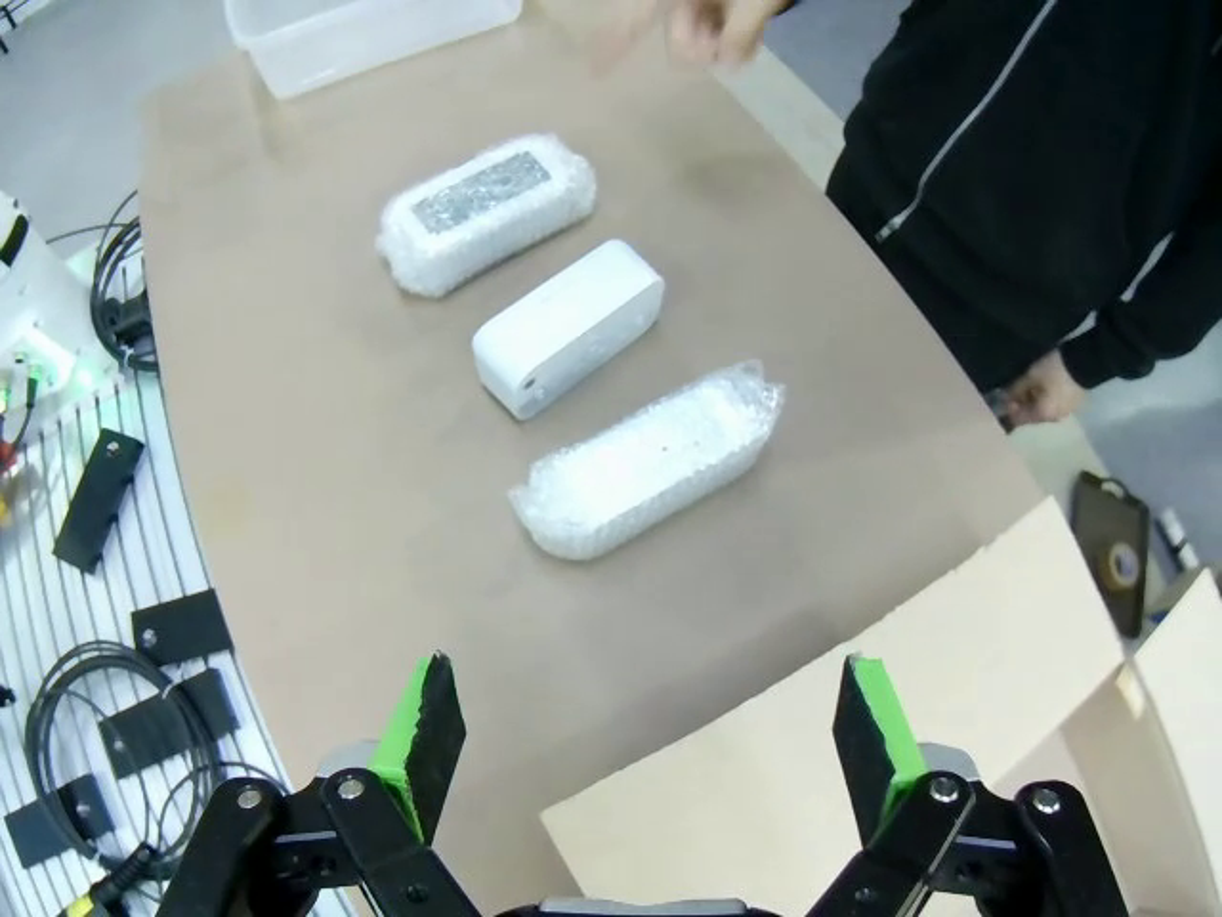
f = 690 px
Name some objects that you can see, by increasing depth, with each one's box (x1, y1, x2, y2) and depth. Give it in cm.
1. black plastic part: [405, 653, 466, 844], 11.8 cm
2. cardboard box: [544, 501, 1222, 917], 33.1 cm
3. bubble-wrapped white package: [510, 361, 785, 560], 38.9 cm
4. white rectangular box: [472, 241, 664, 420], 43.1 cm
5. bubble-wrapped white package: [376, 134, 596, 298], 48.3 cm
6. black plastic part: [97, 669, 237, 779], 50.4 cm
7. black coiled cable: [25, 642, 225, 881], 51.0 cm
8. black plastic part: [132, 590, 233, 665], 54.5 cm
9. black plastic part: [53, 428, 145, 573], 58.6 cm
10. black plastic part: [97, 290, 153, 346], 63.3 cm
11. black plastic part: [1071, 472, 1151, 638], 148.4 cm

